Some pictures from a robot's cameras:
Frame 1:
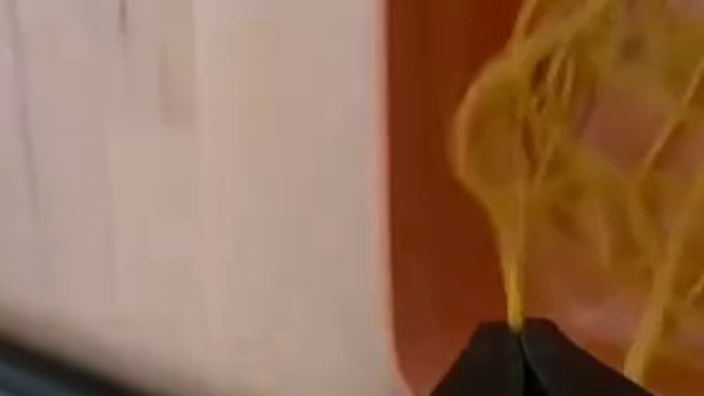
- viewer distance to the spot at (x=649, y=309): 7.5 inches
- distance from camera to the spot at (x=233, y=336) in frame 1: 11.6 inches
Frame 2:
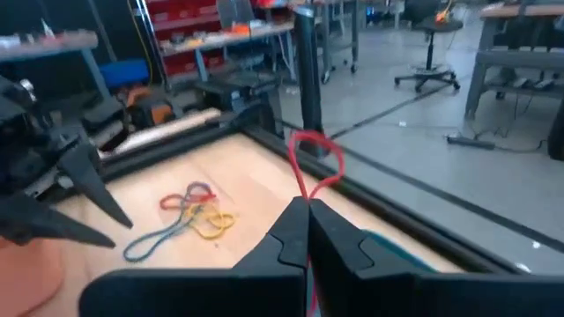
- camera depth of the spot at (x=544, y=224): 53.7 inches
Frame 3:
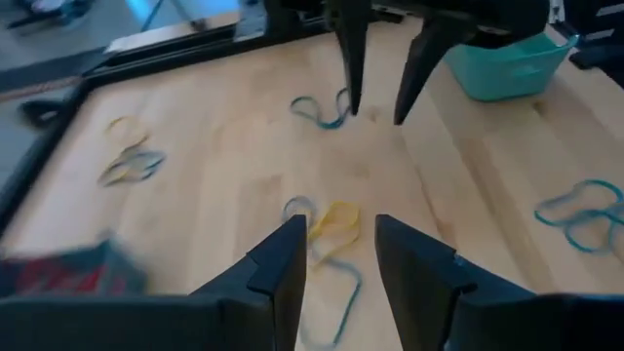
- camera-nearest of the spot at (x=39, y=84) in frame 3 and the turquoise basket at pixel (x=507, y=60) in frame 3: the turquoise basket at pixel (x=507, y=60) in frame 3
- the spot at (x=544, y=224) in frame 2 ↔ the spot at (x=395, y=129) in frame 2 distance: 50.0 inches
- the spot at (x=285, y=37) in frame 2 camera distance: 155.1 inches
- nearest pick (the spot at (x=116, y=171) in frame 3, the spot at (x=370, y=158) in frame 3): the spot at (x=370, y=158) in frame 3
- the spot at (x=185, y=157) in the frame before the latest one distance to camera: 21.2 inches
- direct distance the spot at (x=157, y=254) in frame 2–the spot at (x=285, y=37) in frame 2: 159.3 inches
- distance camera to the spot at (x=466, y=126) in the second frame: 90.9 inches
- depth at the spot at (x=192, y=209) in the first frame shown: 11.4 inches
